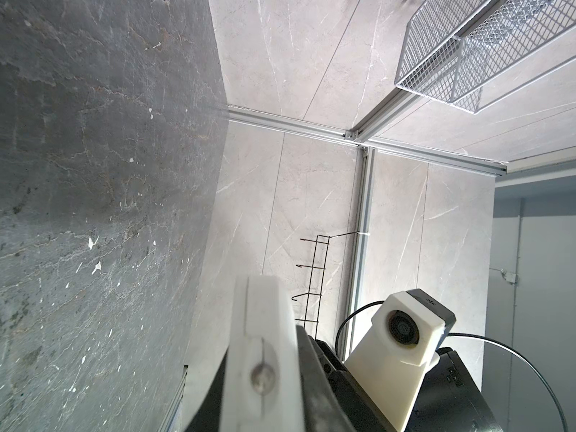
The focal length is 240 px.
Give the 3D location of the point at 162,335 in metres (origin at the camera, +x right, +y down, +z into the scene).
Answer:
(-0.217, 0.192, 0.409)

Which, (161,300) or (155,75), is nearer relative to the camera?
(155,75)

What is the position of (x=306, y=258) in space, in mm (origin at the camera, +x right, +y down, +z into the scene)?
(55, 125, 792)

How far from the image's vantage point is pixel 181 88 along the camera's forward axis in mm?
299

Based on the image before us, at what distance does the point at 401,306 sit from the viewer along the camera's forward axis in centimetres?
17.6

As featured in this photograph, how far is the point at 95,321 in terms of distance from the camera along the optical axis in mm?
201

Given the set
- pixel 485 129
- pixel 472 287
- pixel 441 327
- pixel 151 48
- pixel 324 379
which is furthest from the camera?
pixel 472 287

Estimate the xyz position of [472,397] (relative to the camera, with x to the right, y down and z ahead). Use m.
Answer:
(0.145, 0.134, 0.209)

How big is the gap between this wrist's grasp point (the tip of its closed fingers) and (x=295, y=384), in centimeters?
4.1

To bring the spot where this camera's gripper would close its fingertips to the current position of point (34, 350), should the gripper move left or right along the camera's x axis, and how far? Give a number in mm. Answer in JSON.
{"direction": "left", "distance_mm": 148}

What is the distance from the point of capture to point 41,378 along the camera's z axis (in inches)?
5.90

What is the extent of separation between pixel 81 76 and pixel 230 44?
1.371ft

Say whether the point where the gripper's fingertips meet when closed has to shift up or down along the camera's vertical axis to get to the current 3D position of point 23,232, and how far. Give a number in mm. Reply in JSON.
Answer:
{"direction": "up", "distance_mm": 38}

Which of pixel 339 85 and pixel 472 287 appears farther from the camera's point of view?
pixel 472 287

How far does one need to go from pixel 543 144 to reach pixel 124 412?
3.551 feet

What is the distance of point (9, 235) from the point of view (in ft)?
0.364

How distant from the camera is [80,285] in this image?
17.1cm

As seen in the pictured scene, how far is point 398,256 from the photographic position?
0.841m

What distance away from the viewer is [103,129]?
16.5 cm

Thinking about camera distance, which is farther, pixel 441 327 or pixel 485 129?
pixel 485 129

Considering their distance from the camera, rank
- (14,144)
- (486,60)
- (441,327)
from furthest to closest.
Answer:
(486,60) → (441,327) → (14,144)

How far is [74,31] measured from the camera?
12.5 centimetres

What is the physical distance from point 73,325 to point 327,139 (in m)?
0.764

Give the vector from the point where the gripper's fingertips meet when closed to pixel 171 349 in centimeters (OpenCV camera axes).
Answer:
(-22.9, 20.4, 38.6)

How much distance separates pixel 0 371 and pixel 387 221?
868 millimetres

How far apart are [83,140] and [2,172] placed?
5.4 cm

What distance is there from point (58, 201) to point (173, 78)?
0.633 feet
